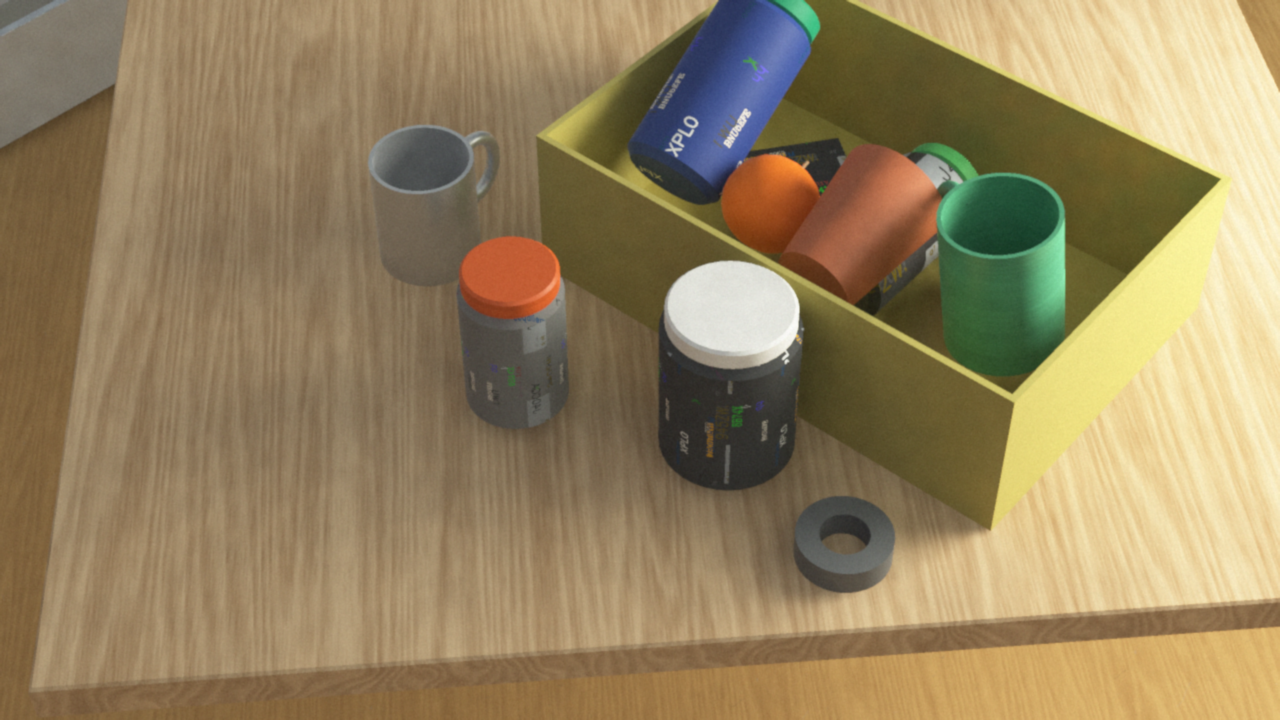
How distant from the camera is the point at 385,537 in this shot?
51.46 inches

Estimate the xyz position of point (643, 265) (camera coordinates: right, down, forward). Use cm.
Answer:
(0.2, -6.4, 139.5)

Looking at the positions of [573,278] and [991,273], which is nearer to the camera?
[991,273]

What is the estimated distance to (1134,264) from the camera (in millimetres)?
1454

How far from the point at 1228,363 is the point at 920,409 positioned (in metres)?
0.26

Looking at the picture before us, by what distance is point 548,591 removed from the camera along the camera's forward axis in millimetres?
1277

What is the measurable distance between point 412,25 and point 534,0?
0.10m

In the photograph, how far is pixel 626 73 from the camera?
4.714 ft

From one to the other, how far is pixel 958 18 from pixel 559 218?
436 millimetres

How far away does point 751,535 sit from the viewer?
51.45 inches

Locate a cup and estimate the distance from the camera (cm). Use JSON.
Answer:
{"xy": [864, 223], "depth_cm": 131.5}

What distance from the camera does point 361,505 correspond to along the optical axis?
132.5 centimetres

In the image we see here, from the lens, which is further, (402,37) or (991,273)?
(402,37)

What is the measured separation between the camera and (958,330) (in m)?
1.32

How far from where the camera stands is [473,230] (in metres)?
1.46

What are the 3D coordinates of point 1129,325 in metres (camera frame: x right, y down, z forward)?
(0.315, -0.022, 1.333)

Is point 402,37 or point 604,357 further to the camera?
point 402,37

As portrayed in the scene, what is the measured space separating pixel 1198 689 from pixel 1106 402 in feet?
2.26
